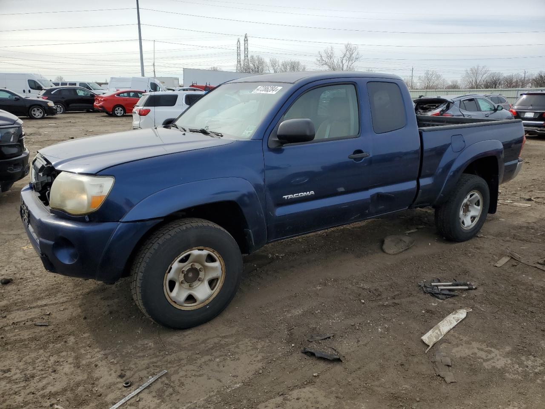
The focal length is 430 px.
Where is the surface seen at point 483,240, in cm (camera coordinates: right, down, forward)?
(254, 44, 516)

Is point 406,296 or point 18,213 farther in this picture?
point 18,213

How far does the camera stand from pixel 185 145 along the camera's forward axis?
3318 millimetres

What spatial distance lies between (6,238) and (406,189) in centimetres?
460

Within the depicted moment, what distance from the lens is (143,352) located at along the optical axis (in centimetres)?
295

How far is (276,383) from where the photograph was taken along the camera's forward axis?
8.73 feet

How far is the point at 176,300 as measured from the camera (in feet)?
10.1

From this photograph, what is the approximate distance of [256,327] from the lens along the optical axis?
3283 mm

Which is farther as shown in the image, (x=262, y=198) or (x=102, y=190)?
(x=262, y=198)

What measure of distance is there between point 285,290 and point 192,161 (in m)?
1.50

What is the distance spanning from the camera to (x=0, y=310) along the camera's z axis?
3.46 m

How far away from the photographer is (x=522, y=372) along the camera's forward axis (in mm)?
2779

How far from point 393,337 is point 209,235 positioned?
5.06 ft

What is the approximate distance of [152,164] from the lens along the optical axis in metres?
2.96

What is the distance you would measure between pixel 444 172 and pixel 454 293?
138cm

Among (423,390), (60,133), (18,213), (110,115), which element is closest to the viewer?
(423,390)

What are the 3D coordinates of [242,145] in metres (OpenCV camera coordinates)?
(-0.23, -0.46, 3.32)

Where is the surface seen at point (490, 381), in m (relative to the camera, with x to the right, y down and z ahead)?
(1.37, 1.10, 2.69)

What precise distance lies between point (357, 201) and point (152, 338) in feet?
6.94

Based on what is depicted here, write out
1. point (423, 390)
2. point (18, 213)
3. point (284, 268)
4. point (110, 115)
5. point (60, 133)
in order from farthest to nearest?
point (110, 115) → point (60, 133) → point (18, 213) → point (284, 268) → point (423, 390)

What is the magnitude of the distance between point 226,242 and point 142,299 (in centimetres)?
71

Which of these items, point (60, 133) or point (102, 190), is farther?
point (60, 133)

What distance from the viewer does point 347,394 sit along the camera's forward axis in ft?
8.41
